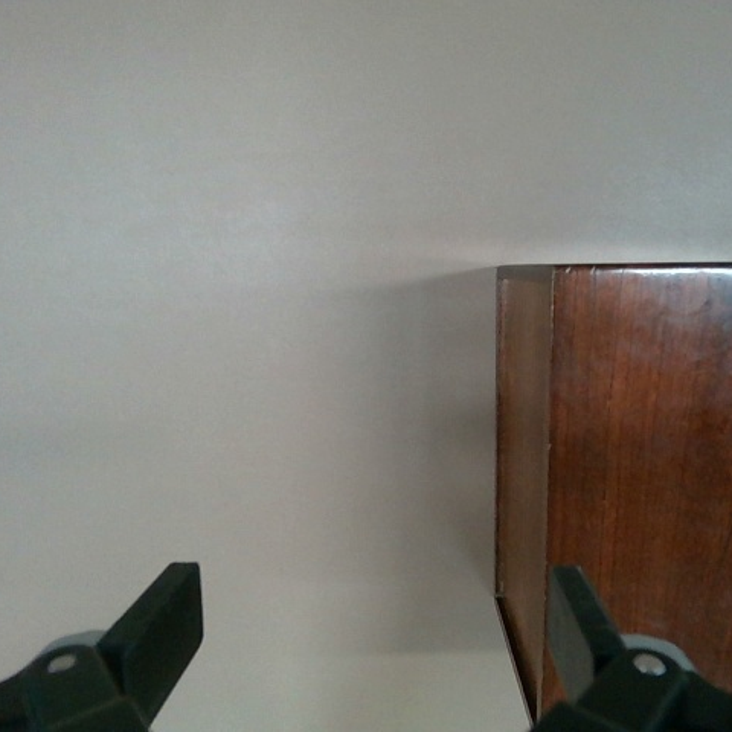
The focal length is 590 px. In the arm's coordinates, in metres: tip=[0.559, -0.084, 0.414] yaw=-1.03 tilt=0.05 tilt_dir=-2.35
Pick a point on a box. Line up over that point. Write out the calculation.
Box: at (711, 458)
Going straight down, the gripper lands at: (396, 377)
Error right in the picture ~ 0.206 m
Error up in the picture ~ -0.026 m
Picture right, in the arm's axes = (cos(yaw), sin(yaw)) = (cos(-1.03), sin(-1.03)) = (0.515, -0.857)
Picture up, in the arm's axes = (-sin(yaw), cos(yaw)) = (0.857, 0.515)
Move = error right * picture right + error up * picture up = 0.206 * (0.515, -0.857) + (-0.026) * (0.857, 0.515) = (0.084, -0.190) m
Goal = tip + move = (0.559, -0.084) + (0.084, -0.190) = (0.643, -0.274) m
Distance to move = sqrt(0.084**2 + (-0.190)**2) = 0.208 m
Lined up already (within 0.02 m)? 0.208 >= 0.02, so no
